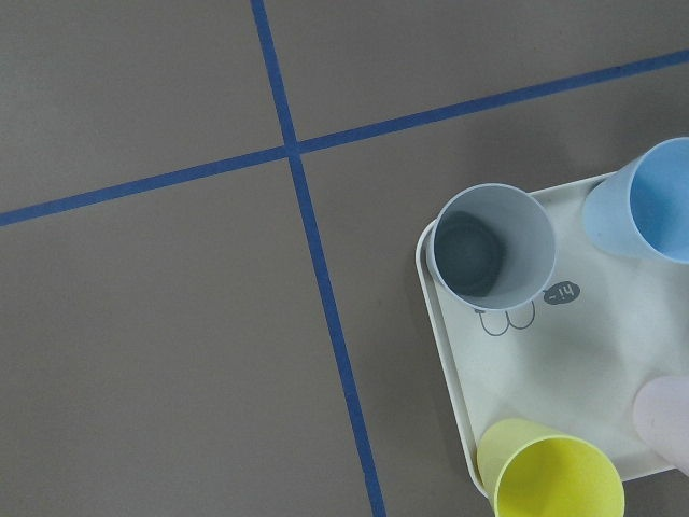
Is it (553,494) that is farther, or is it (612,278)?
(612,278)

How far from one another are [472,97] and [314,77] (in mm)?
124

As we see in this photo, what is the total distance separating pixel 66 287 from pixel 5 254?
0.054m

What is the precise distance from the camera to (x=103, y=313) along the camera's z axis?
383 mm

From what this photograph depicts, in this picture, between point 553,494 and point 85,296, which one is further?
point 85,296

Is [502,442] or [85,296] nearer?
[502,442]

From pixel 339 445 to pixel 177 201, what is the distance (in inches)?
8.80

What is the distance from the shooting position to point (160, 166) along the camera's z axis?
390 millimetres

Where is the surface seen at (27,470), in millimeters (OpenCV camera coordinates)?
(-240, 158, 376)

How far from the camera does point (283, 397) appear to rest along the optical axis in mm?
379

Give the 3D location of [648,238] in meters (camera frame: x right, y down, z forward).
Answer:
(0.227, -0.017, 0.374)

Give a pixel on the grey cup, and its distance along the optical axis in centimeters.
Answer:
(493, 248), 38.0 centimeters

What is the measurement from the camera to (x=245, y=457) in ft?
1.235

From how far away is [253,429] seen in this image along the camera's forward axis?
37.8 centimetres

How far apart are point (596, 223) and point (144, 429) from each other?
36.6 centimetres

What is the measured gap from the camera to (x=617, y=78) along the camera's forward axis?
1.289 feet

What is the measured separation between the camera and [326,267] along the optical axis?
1.263ft

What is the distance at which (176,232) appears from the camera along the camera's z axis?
387mm
